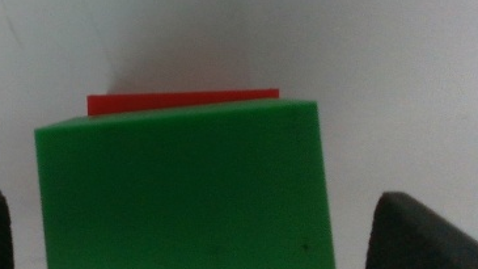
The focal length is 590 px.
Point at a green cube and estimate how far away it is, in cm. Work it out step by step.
Location: (186, 209)
Edges: (42, 213), (327, 203)
Apparent size = √((327 - 42)² + (213 - 203)²) = 285 px
Real size ≈ 5.4 cm
Depth = focal length · real size / apparent size = 590 · 5.4 / 285 = 11.2 cm
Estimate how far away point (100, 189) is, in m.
0.11
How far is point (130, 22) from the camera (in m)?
0.20
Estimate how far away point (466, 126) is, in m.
0.20
